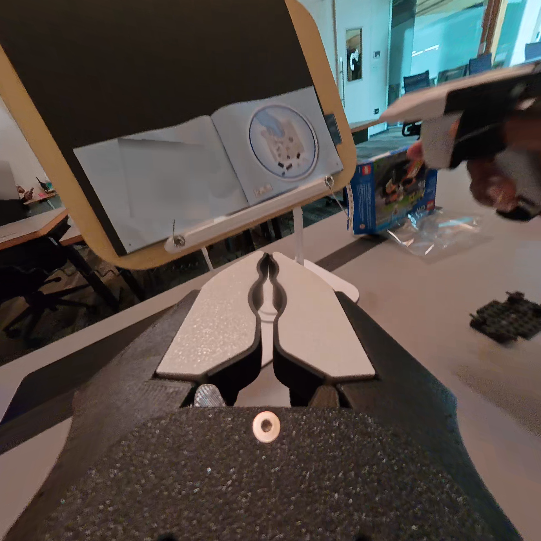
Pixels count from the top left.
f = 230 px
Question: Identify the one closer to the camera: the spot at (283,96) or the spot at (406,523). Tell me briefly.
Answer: The spot at (406,523).

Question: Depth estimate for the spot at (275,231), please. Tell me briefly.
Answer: 66.2in.

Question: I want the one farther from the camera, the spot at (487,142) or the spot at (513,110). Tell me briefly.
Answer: Probably the spot at (487,142).

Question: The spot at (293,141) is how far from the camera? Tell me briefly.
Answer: 10.6in.

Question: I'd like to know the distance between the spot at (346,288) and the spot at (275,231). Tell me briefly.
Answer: approx 53.4in

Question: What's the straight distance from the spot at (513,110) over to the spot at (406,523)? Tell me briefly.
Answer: roughly 8.7in

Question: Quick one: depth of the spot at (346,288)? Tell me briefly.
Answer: It's about 14.3in away.

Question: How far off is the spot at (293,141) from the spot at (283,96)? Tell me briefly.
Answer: It comes to 2.1in.

